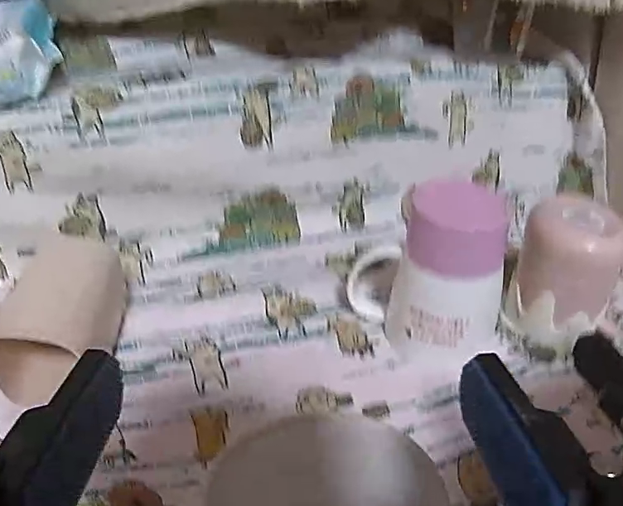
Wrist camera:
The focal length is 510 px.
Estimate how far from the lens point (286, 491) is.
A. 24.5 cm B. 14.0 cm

B.

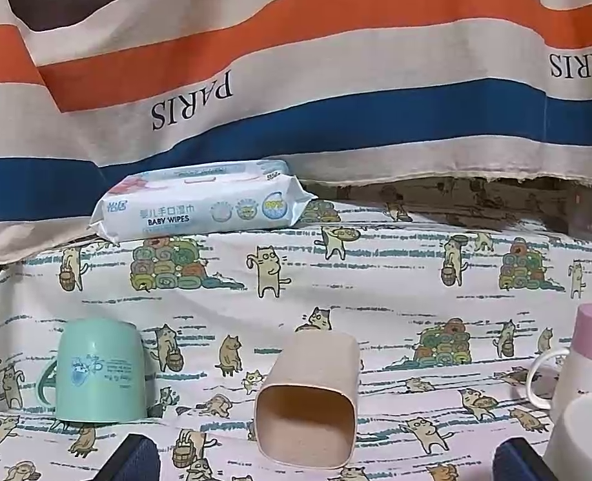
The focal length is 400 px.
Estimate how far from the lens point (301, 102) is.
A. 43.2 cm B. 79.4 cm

A.

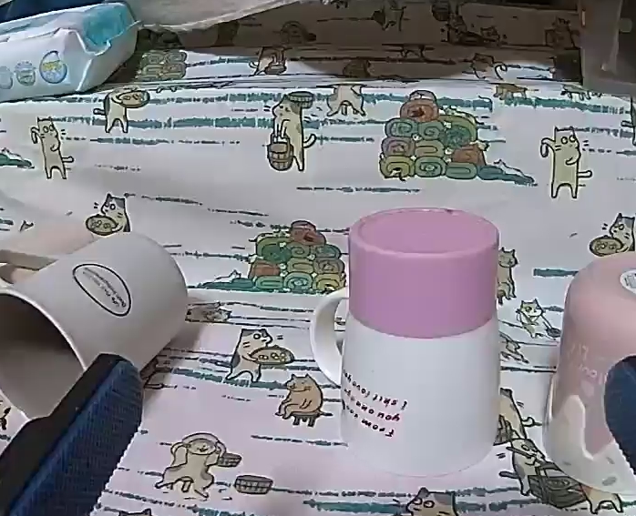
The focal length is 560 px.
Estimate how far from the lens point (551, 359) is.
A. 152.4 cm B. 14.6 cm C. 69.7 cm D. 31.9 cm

D.

